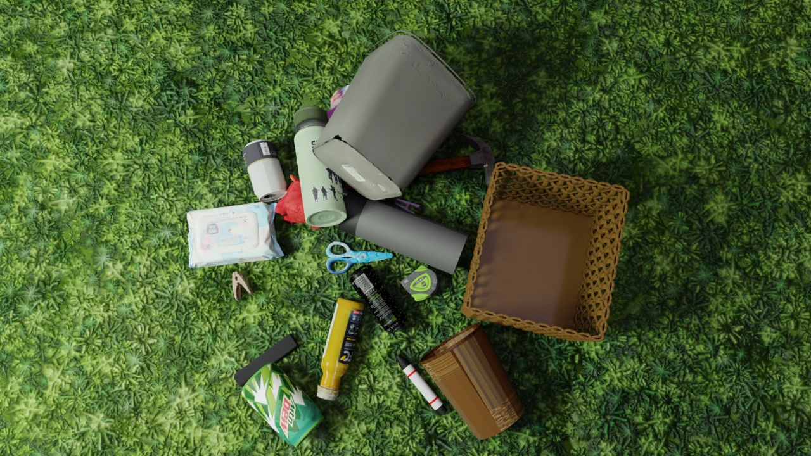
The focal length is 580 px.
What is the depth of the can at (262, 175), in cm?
116.4
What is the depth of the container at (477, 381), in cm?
103.9
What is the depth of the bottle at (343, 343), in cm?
109.8
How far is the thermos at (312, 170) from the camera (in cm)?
109.8
